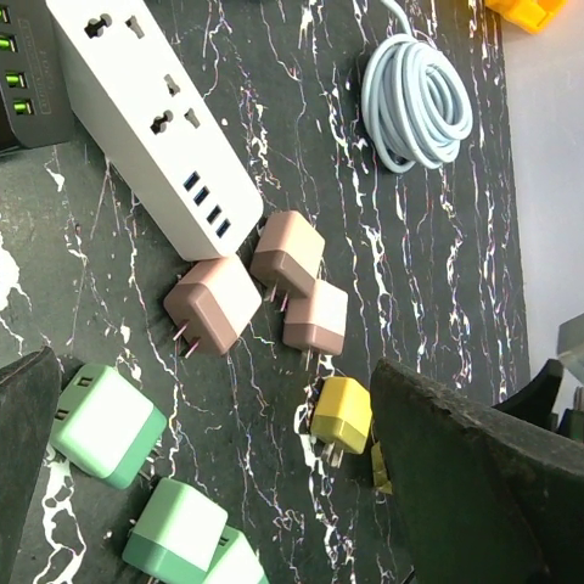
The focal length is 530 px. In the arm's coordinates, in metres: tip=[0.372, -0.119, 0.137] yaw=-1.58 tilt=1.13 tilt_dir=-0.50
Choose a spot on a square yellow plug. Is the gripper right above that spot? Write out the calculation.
Square yellow plug: at (340, 426)
Spot straight below the gripper: (20, 344)
Gap right in the picture ≈ 0.220 m
Gap up in the picture ≈ -0.062 m
Picture right, in the arm's axes = (cos(yaw), sin(yaw)) = (cos(-1.58), sin(-1.58)) = (-0.009, -1.000)
Picture up, in the arm's axes = (-sin(yaw), cos(yaw)) = (1.000, -0.009)
Move = gap right × picture right + gap up × picture up = 0.220 × (-0.009, -1.000) + (-0.062) × (1.000, -0.009) = (-0.064, -0.219) m
Target = tip + move = (0.372, -0.119) + (-0.064, -0.219) = (0.308, -0.338) m
Length of the move = √((-0.064)² + (-0.219)²) = 0.228 m
Lined up (within 0.02 m)? 0.228 ≥ 0.02, so no
